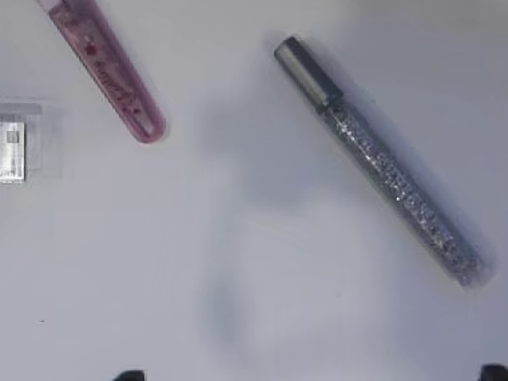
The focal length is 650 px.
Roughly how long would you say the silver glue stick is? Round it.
About 13 centimetres.

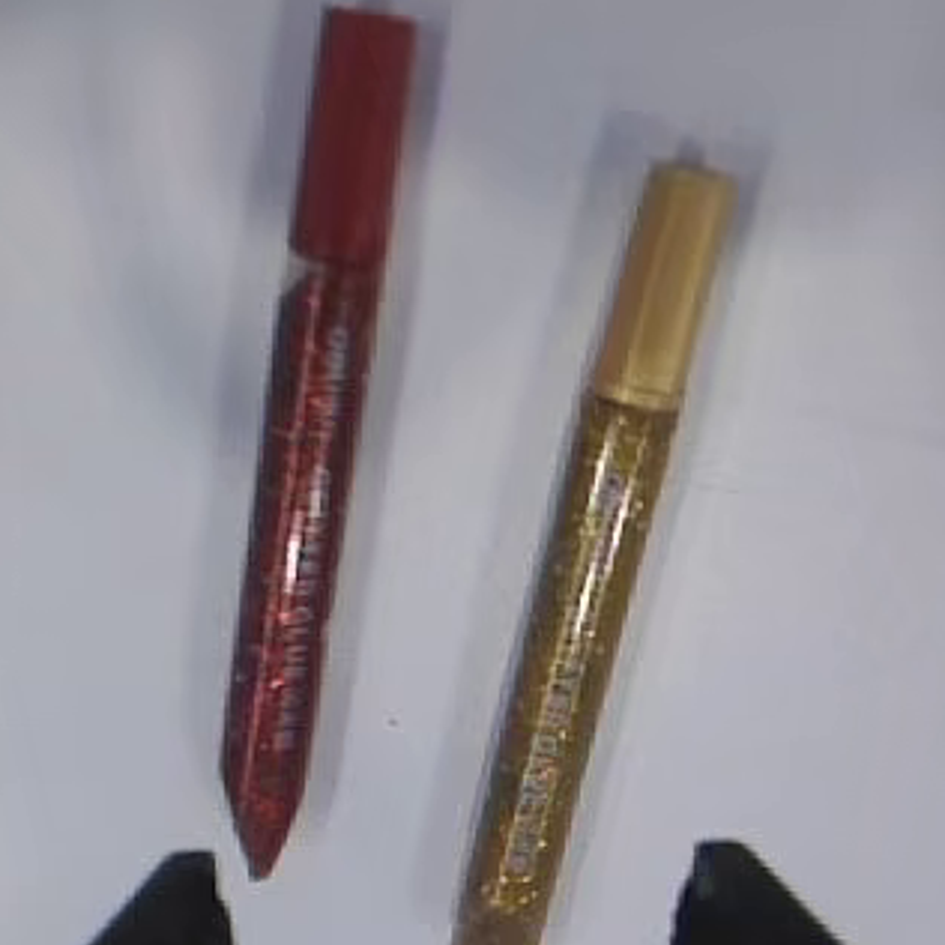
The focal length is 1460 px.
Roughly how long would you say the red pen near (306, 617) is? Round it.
About 13 centimetres.

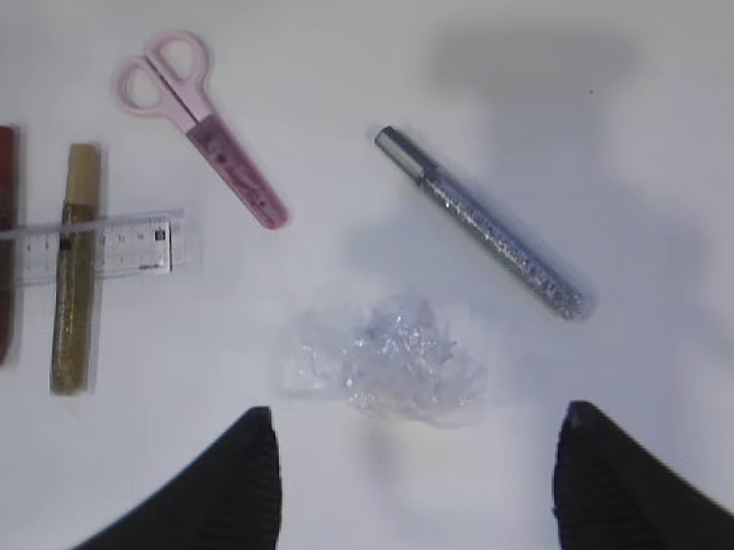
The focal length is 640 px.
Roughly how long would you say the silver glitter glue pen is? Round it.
About 13 centimetres.

